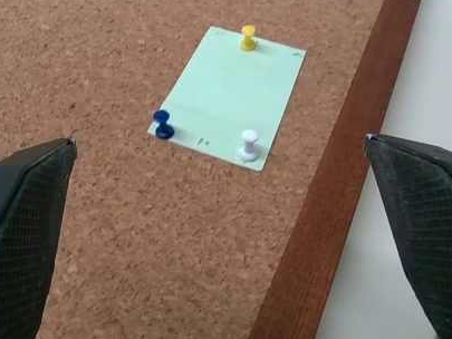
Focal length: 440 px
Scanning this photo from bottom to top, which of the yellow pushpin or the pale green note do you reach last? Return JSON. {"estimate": "the yellow pushpin"}
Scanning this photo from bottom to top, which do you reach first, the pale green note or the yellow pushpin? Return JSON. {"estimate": "the pale green note"}
